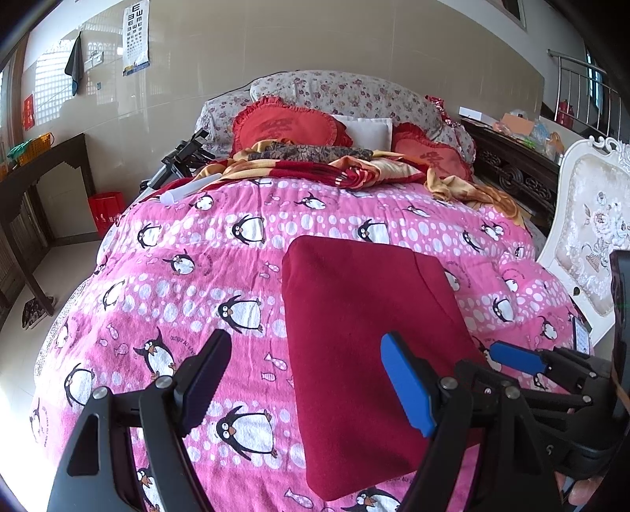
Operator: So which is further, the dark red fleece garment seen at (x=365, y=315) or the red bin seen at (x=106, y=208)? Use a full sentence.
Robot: Between the dark red fleece garment seen at (x=365, y=315) and the red bin seen at (x=106, y=208), the object deeper in the scene is the red bin.
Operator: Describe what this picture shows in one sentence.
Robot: A bedroom seen from a gripper camera, with a folded dark red cloth item lying on a bed covered by a pink penguin-print quilt, red and white pillows at the headboard, and black gripper jaws in the foreground.
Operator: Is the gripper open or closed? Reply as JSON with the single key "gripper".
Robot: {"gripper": "open"}
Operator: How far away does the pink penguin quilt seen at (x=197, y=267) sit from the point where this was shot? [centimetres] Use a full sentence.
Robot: From the look of it, the pink penguin quilt seen at (x=197, y=267) is 29.9 cm from the camera.
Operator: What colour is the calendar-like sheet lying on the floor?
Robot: It's hanging on the wall, and it's mostly white.
